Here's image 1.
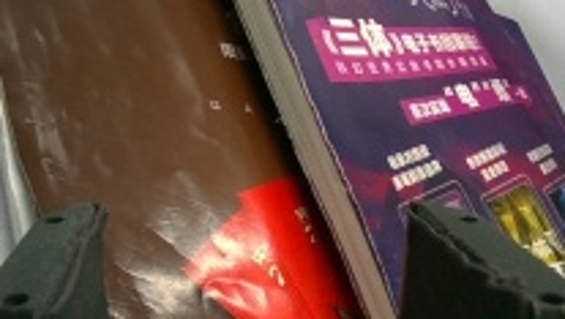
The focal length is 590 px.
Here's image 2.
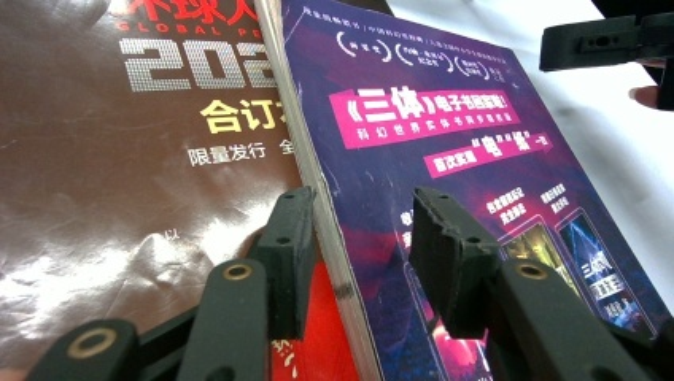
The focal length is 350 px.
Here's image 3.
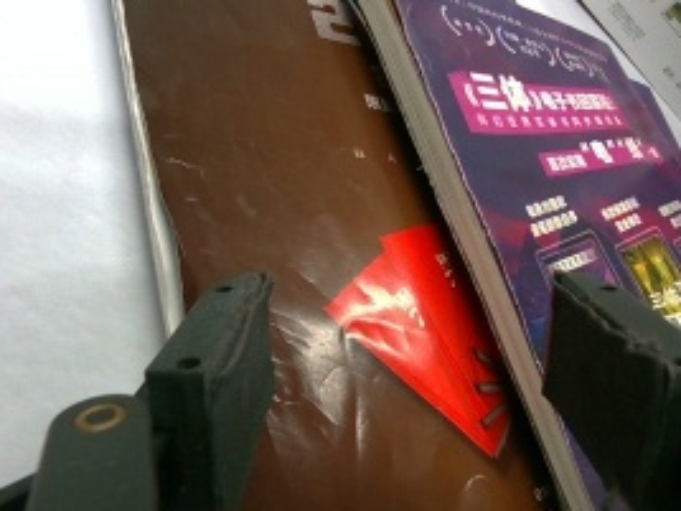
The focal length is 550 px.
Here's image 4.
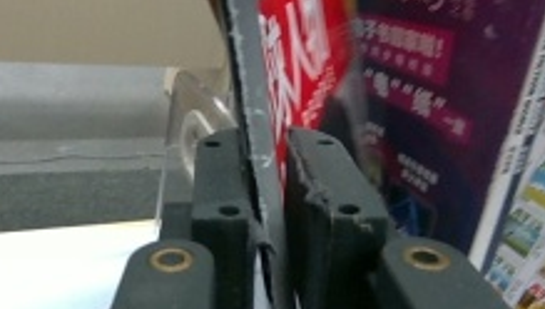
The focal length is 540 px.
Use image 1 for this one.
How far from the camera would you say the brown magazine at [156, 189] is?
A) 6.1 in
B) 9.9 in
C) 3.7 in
A)
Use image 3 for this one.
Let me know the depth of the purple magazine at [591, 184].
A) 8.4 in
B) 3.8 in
A)
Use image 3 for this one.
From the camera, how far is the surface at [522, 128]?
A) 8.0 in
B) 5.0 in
A)
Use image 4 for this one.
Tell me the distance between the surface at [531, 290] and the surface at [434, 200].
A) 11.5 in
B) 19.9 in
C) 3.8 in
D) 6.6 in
D)
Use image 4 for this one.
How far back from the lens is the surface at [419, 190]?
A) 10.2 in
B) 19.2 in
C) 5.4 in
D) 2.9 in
A)
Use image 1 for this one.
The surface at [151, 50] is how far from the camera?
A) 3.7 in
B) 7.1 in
B)
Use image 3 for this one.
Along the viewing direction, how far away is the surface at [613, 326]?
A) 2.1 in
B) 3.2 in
B)
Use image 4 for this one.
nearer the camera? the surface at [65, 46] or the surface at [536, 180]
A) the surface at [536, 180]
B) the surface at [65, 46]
A)
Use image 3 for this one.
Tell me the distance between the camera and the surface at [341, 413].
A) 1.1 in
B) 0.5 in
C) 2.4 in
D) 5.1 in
D)
